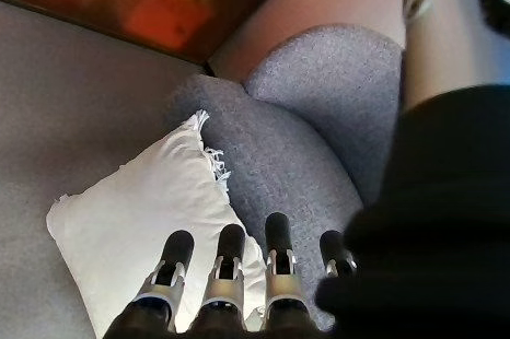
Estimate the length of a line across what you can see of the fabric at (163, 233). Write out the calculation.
Physical size ≈ 30.8 cm
Edge pixels: (72, 274), (228, 204)
Apparent size = √((228 - 72)² + (274 - 204)²) = 171 px
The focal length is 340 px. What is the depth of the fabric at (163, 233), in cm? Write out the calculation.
Depth = focal length · physical size / apparent size = 340 · 30.8 / 171 = 61.2 cm
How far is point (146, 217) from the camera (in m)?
0.586
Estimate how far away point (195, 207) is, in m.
0.581
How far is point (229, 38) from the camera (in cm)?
153.9
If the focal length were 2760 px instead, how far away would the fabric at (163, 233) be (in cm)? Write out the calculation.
Depth = focal length · physical size / apparent size = 2760 · 30.8 / 171 = 497.1 cm
